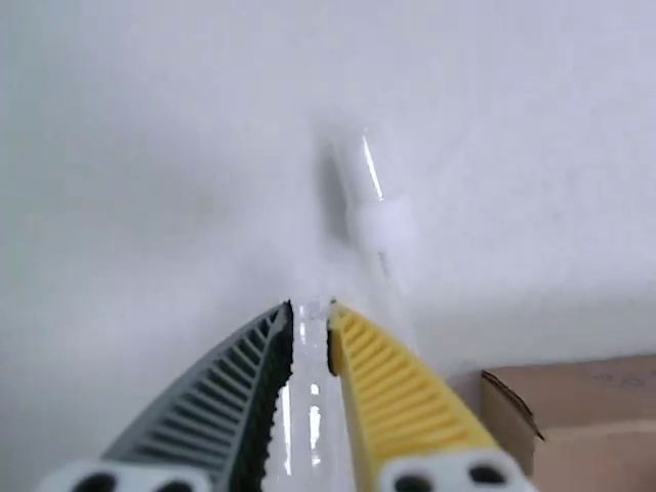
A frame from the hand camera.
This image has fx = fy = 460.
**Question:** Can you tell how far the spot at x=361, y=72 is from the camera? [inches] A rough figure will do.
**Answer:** 6 inches

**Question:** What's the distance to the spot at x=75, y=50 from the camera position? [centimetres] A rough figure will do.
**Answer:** 16 centimetres

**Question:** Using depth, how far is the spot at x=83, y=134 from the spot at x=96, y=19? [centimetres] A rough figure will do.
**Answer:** 4 centimetres

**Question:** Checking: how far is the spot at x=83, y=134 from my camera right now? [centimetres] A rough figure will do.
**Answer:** 16 centimetres

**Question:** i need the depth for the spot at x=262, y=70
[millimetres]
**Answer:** 159 millimetres

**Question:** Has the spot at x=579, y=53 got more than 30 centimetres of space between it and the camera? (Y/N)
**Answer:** N

